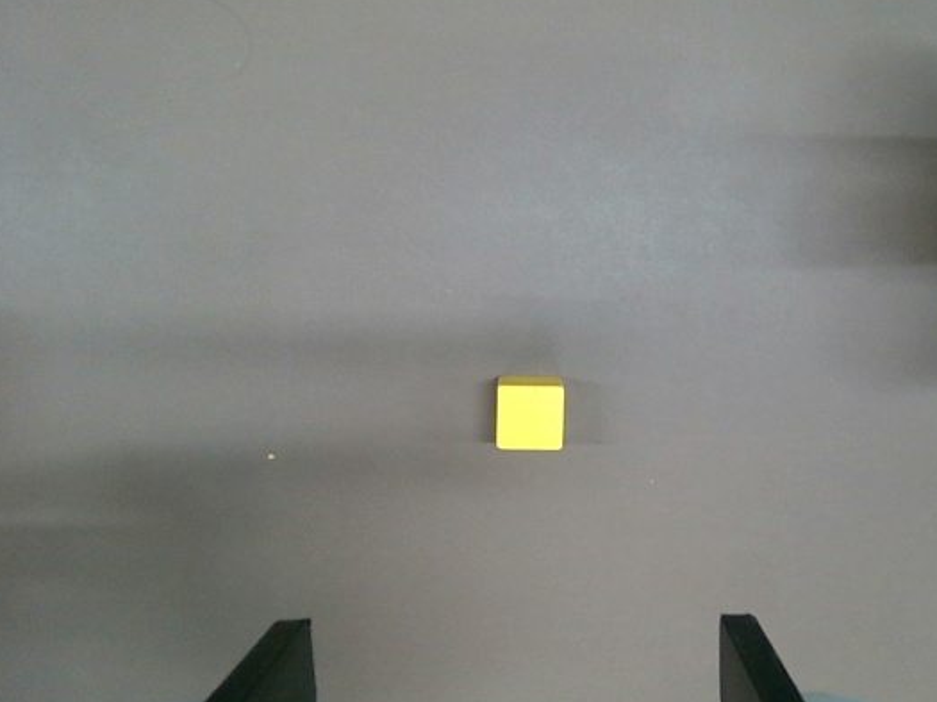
* **fingertips to the yellow block along approach axis:** 35 cm.
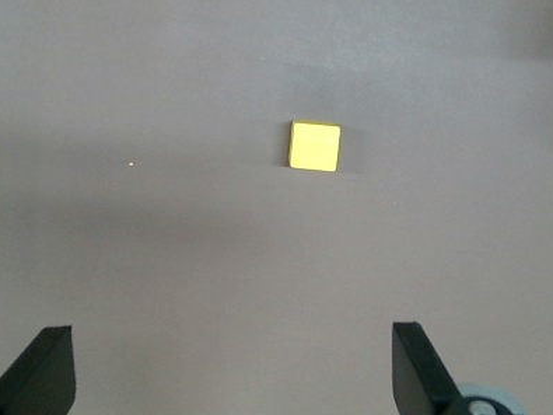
* **fingertips to the yellow block along approach axis:** 42 cm.
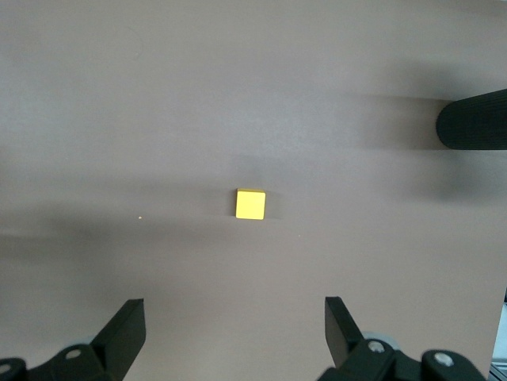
* **fingertips to the yellow block along approach axis:** 39 cm.
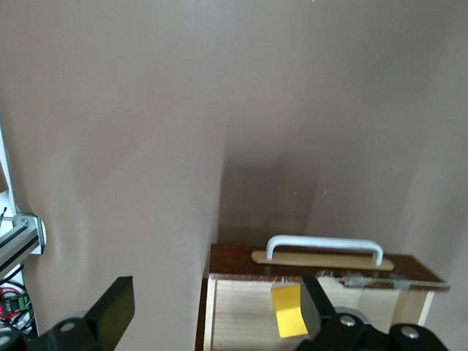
* **fingertips to the handle along approach axis:** 22 cm.
